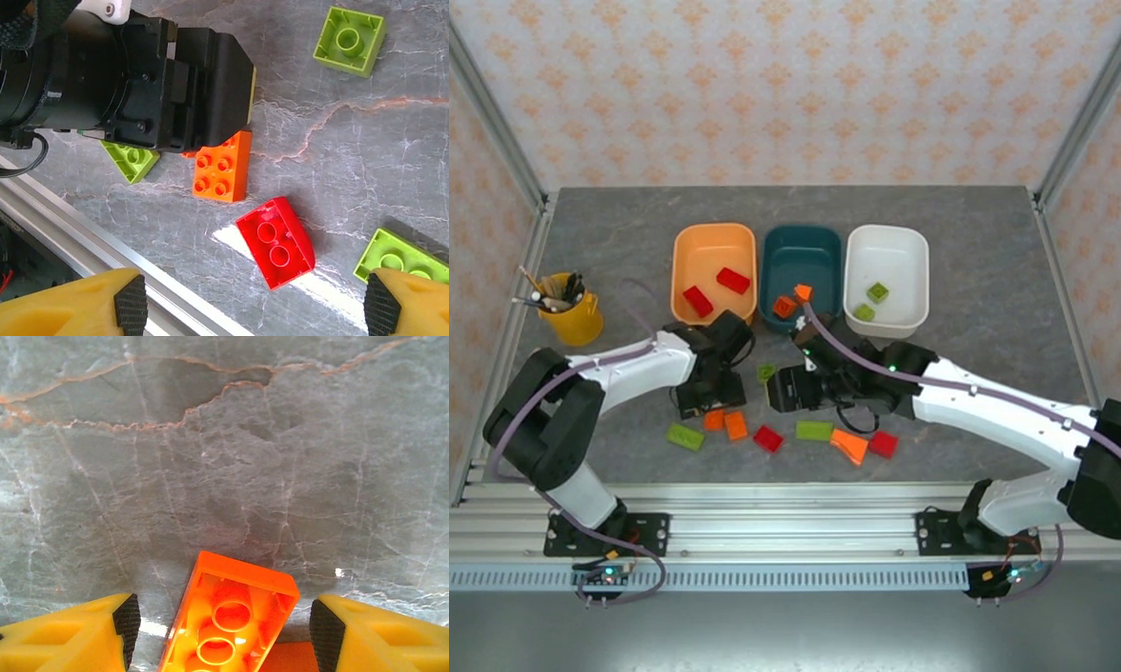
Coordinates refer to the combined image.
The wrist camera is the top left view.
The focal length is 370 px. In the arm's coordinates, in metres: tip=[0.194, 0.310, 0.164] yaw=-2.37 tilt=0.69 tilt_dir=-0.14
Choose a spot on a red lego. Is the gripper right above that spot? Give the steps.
Red lego: at (275, 242)
Going straight down, the gripper lands at: (365, 219)
Error right in the image: about -0.051 m
Error up in the image: about -0.015 m
Image right, in the arm's axes = (cos(yaw), sin(yaw)) = (cos(-2.37), sin(-2.37)) = (-0.717, -0.697)
Image up, in the arm's axes = (-sin(yaw), cos(yaw)) = (0.697, -0.717)
Move = error right * image right + error up * image up = -0.051 * (-0.717, -0.697) + (-0.015) * (0.697, -0.717) = (0.026, 0.046) m
New position = tip + move = (0.194, 0.310) + (0.026, 0.046) = (0.220, 0.356) m
Distance to move = sqrt(0.026^2 + 0.046^2) = 0.053 m
Lined up (within 0.02 m)? 0.053 >= 0.02, so no
